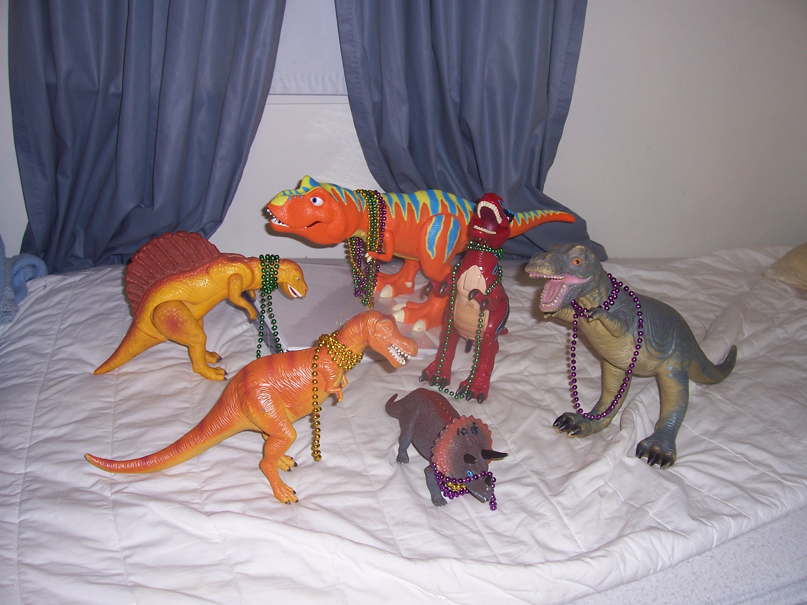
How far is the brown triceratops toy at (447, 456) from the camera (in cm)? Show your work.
Endpoints: (394, 394), (493, 510)
Real size ≈ 18.6 cm
Apparent size = √((493 − 394)² + (510 − 394)²) = 153 px
Focal length ≈ 790 px
Distance = focal length × real size / apparent size = 790 × 18.6 / 153 = 96.0 cm
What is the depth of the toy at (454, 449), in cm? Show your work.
Endpoints: (394, 394), (493, 510)
Real size ≈ 18.6 cm
Apparent size = √((493 − 394)² + (510 − 394)²) = 153 px
Distance = focal length × real size / apparent size = 790 × 18.6 / 153 = 96.0 cm
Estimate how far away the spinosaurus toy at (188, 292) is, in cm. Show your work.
Endpoints: (125, 289), (307, 289)
Real size ≈ 27.3 cm
Apparent size = 307 − 125 = 182 px
Distance = focal length × real size / apparent size = 790 × 27.3 / 182 = 118.5 cm
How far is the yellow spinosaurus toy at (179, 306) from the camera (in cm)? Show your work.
Endpoints: (94, 372), (298, 265)
Real size ≈ 34.6 cm
Apparent size = √((298 − 94)² + (372 − 265)²) = 230 px
Distance = focal length × real size / apparent size = 790 × 34.6 / 230 = 118.8 cm
